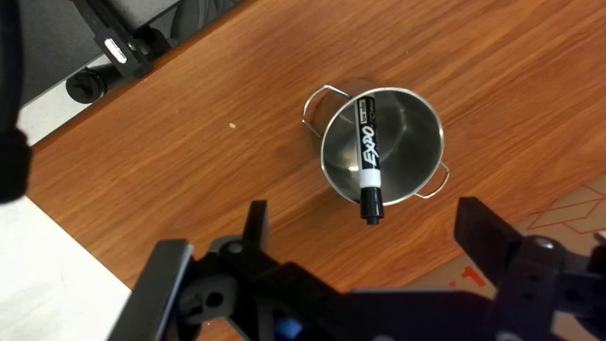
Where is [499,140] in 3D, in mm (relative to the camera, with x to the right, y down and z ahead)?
(205, -33, 364)

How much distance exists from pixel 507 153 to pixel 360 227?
175 mm

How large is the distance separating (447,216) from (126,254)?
13.60 inches

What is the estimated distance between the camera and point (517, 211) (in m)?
0.399

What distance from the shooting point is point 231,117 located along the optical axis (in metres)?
0.318

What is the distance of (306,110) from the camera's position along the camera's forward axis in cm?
32.5

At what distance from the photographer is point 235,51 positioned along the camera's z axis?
0.974 feet

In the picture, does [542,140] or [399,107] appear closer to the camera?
[399,107]

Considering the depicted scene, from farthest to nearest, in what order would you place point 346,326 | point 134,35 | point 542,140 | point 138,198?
point 542,140
point 138,198
point 134,35
point 346,326

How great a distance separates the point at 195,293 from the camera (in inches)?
4.11

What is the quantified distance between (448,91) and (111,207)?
1.128ft

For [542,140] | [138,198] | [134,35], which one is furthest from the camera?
[542,140]

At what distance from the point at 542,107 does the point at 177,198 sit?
14.95 inches

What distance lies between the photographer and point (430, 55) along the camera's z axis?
12.64 inches

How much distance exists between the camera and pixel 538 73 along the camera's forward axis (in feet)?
1.121

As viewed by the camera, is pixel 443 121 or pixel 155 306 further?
pixel 443 121

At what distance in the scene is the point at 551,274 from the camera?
98 millimetres

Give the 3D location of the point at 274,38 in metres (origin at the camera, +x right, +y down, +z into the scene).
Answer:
(-0.025, -0.114, 0.297)

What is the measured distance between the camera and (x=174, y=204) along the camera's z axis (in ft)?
1.122

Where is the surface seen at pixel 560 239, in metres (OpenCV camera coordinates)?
(0.262, 0.069, 0.355)

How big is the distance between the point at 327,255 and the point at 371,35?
0.232 meters

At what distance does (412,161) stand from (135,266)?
0.975 ft

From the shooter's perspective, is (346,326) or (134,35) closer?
(346,326)
